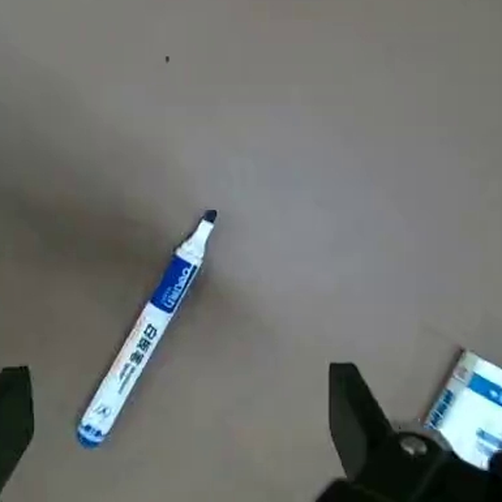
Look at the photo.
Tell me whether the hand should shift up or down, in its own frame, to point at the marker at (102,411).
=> down
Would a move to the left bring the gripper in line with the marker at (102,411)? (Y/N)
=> Y
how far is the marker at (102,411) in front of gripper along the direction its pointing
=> approximately 0.092 m
